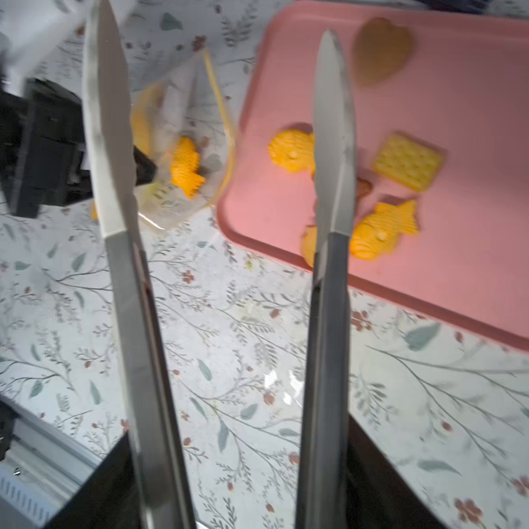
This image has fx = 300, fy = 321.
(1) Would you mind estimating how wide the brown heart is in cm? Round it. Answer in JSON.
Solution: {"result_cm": 5}
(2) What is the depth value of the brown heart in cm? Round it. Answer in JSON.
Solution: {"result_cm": 26}
